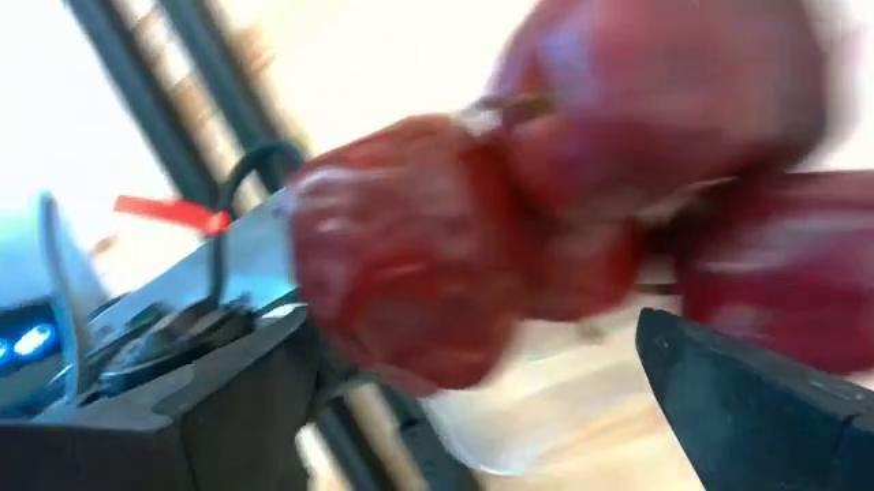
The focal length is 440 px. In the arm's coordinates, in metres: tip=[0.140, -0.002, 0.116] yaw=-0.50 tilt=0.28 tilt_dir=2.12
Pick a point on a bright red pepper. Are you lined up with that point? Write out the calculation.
Bright red pepper: pixel (774, 261)
Where the gripper would land: (521, 234)
Offset right in the picture ≈ 0.077 m
Offset up in the picture ≈ 0.012 m (measured in the arm's xy plane; from this camera angle, the point appears below the landing spot)
Picture right, in the arm's axes = (cos(yaw), sin(yaw)) = (cos(-0.50), sin(-0.50)) = (0.878, -0.479)
Picture up, in the arm's axes = (-sin(yaw), cos(yaw)) = (0.479, 0.878)
Move = offset right × picture right + offset up × picture up = 0.077 × (0.878, -0.479) + 0.012 × (0.479, 0.878) = (0.073, -0.026) m
Target = tip + move = (0.140, -0.002) + (0.073, -0.026) = (0.213, -0.028) m
Distance to move = √(0.073² + (-0.026)²) = 0.077 m
Lined up (within 0.02 m)? 0.077 ≥ 0.02, so no
